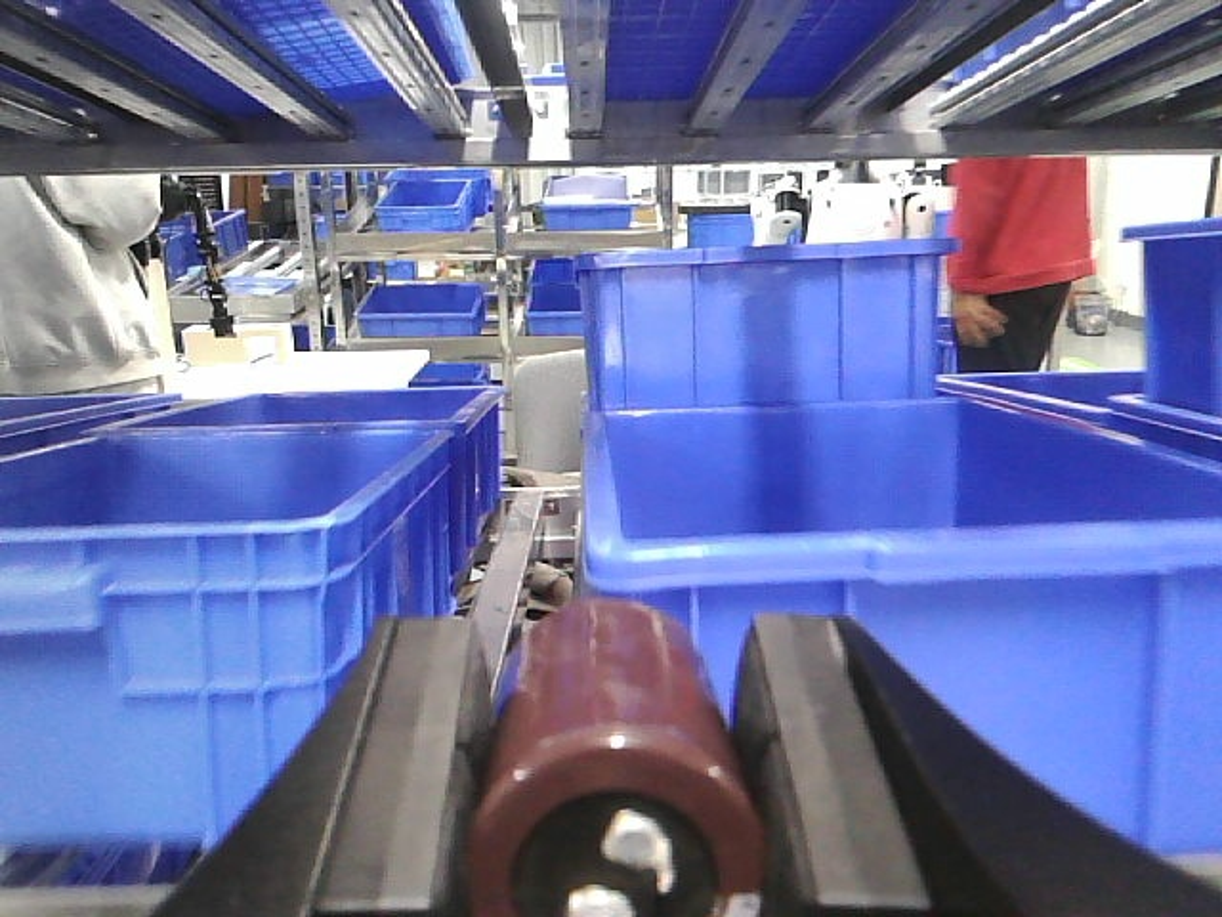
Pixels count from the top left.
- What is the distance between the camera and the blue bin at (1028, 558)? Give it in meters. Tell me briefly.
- The depth of the blue bin at (1028, 558) is 0.390 meters.
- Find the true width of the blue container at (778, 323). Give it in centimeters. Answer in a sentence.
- The estimated width of the blue container at (778, 323) is 13.6 centimeters.
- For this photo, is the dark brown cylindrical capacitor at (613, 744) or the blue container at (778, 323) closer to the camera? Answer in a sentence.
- The nearer to the camera, of the dark brown cylindrical capacitor at (613, 744) and the blue container at (778, 323), is the dark brown cylindrical capacitor.
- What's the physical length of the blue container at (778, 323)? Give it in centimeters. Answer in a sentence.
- In the real world, the longest dimension of the blue container at (778, 323) is about 29.9 centimeters.
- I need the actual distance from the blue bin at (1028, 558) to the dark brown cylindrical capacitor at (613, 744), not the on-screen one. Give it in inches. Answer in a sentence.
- Taking depth into account, the blue bin at (1028, 558) and the dark brown cylindrical capacitor at (613, 744) are 13.6 inches apart.
